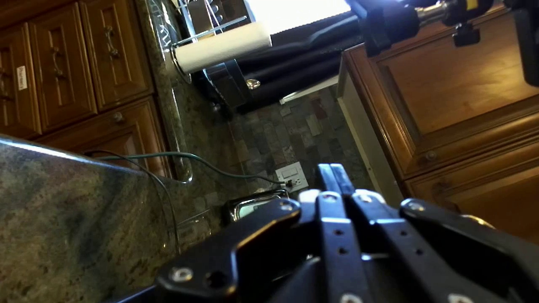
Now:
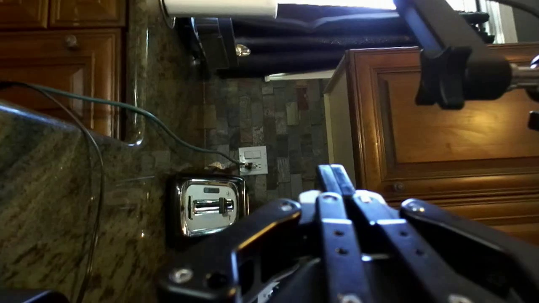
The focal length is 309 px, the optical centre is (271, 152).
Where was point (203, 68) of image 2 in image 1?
[224, 111]
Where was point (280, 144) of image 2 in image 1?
[311, 156]
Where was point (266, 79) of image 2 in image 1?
[281, 102]
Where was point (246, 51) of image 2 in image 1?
[257, 83]
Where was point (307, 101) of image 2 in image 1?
[324, 110]
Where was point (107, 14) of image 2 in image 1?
[139, 88]
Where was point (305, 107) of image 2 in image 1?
[324, 115]
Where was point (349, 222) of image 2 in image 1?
on the gripper
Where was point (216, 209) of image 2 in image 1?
hidden
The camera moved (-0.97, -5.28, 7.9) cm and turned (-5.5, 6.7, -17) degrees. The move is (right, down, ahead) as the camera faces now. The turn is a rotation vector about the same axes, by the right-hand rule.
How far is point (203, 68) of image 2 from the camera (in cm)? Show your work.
Match in image 1: (224, 111)
Lens distortion: small
With the camera's turn undone = (224, 111) rotated by (5.5, -6.7, 17) degrees = (205, 61)
Shift in y = 61 - 68 = -7 px, too small to triangulate
Depth ≈ 126.7 cm
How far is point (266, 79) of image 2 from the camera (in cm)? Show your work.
Match in image 1: (281, 102)
Lens distortion: small
With the camera's turn undone = (281, 102) rotated by (5.5, -6.7, 17) degrees = (264, 71)
Shift in y = 71 - 79 = -8 px, too small to triangulate
Depth ≈ 128.9 cm
